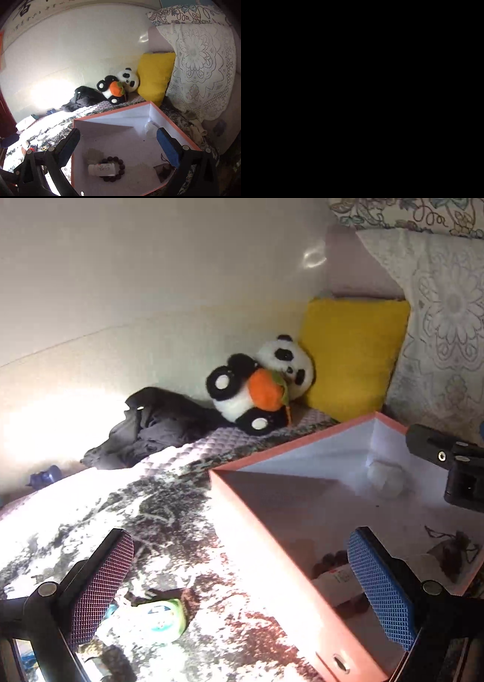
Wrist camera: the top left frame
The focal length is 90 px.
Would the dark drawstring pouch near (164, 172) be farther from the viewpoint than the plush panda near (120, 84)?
no
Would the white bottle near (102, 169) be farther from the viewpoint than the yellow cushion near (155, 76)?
no
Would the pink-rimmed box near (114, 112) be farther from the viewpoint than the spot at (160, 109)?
no
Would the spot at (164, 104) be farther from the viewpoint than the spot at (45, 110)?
no
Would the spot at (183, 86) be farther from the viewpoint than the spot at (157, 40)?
no
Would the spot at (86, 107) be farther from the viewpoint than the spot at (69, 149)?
yes
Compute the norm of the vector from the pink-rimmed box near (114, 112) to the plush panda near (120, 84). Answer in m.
0.272
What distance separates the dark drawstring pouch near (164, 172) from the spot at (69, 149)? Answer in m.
0.308
